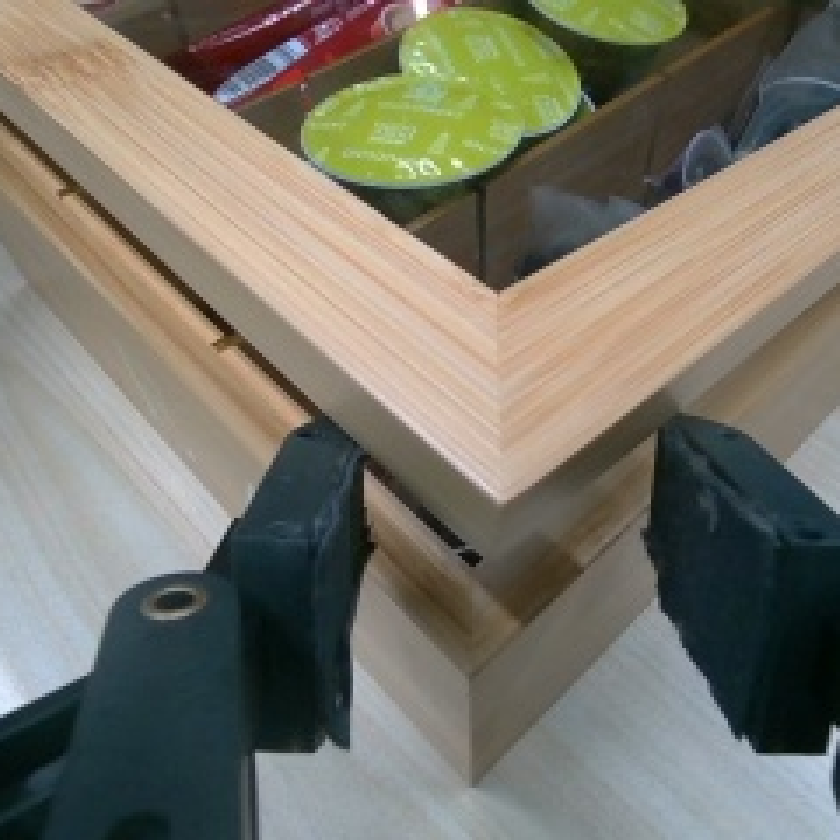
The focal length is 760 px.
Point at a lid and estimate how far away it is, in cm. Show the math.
Location: (404, 131)
Opposite edges: (302, 131), (519, 131)
Size in pixels = 519 - 302 = 217 px
Real size ≈ 5.2 cm
Depth = focal length · real size / size in pixels = 760 · 5.2 / 217 = 18.2 cm
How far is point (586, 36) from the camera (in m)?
0.220
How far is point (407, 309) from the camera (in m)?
0.091
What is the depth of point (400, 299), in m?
0.092
